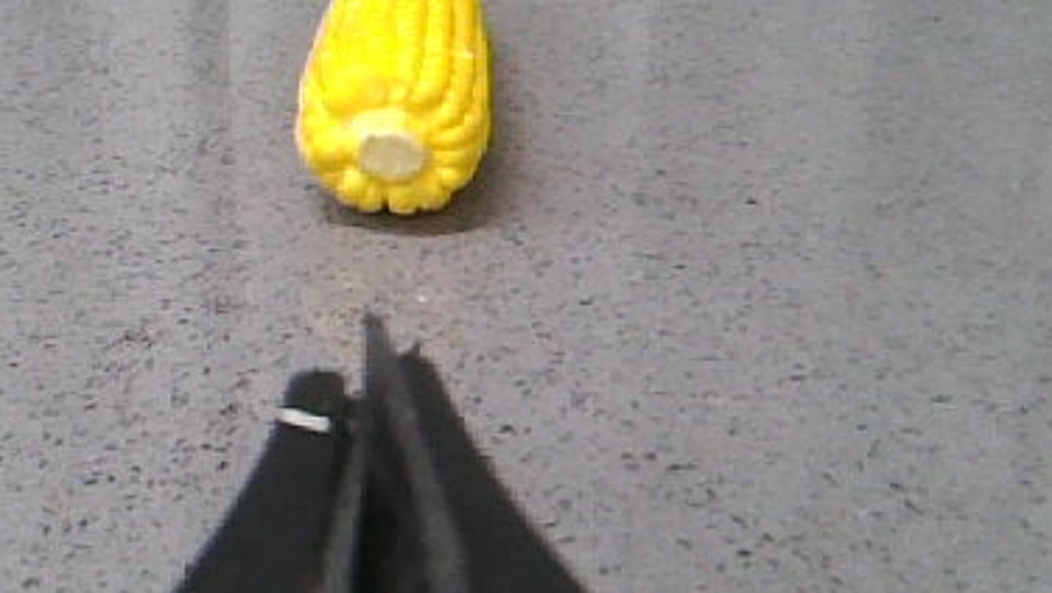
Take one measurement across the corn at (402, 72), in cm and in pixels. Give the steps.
True span ≈ 4.9 cm
Endpoints: (303, 72), (491, 72)
Span in pixels = 491 − 303 = 188 px
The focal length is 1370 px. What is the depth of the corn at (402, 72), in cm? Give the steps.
Depth = focal length × true span / span in pixels = 1370 × 4.9 / 188 = 35.7 cm
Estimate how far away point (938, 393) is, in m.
0.29
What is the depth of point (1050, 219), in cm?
35.8
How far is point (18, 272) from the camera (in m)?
0.33
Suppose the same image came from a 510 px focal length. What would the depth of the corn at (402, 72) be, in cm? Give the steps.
Depth = focal length × true span / span in pixels = 510 × 4.9 / 188 = 13.3 cm
